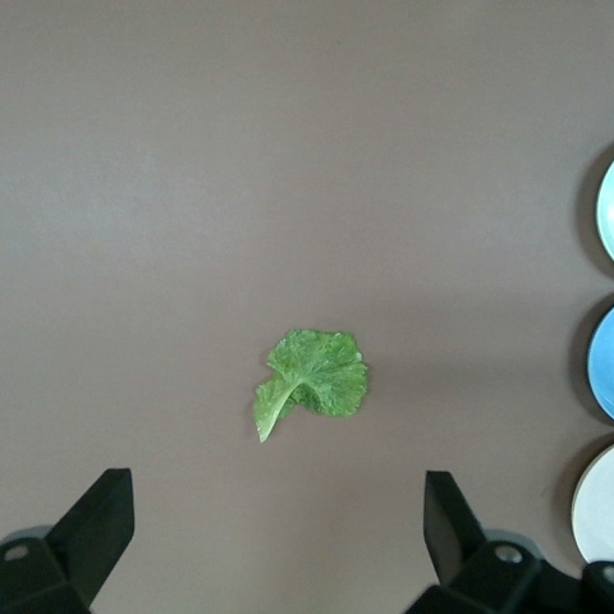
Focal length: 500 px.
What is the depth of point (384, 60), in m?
0.609
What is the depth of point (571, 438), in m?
0.684
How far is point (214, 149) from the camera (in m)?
0.612
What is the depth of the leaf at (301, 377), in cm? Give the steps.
Real span ≈ 14.2 cm
Edges: (256, 392), (360, 360)
Span in the image = √((360 - 256)² + (392 - 360)²) = 109 px
Depth = focal length · real span / span in the image = 500 · 14.2 / 109 = 65.1 cm
